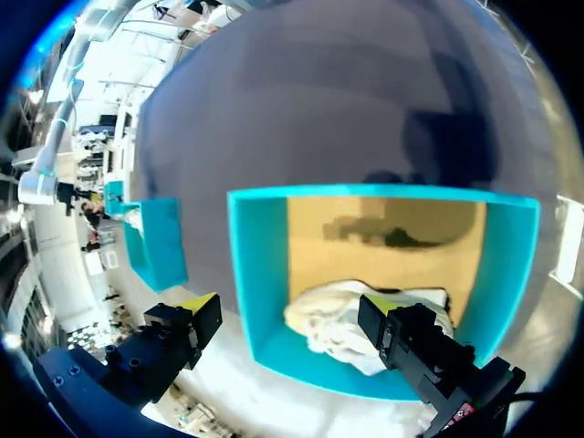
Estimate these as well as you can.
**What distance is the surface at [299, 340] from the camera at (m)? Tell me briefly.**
Approximately 0.329 m.

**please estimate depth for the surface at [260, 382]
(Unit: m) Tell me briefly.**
Maybe 1.871 m.

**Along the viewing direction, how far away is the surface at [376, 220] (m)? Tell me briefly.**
0.281 m, roughly.

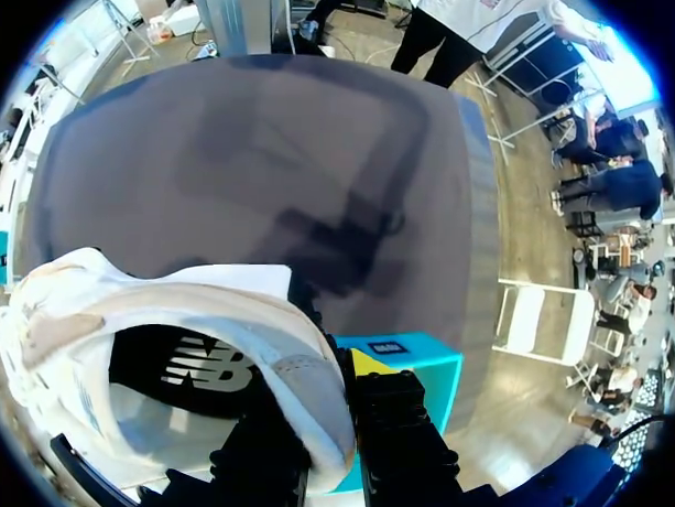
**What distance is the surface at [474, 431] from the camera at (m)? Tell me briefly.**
Approximately 1.394 m.

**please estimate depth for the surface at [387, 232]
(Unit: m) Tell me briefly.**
Maybe 0.436 m.

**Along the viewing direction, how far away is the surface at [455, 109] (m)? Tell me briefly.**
0.494 m, roughly.

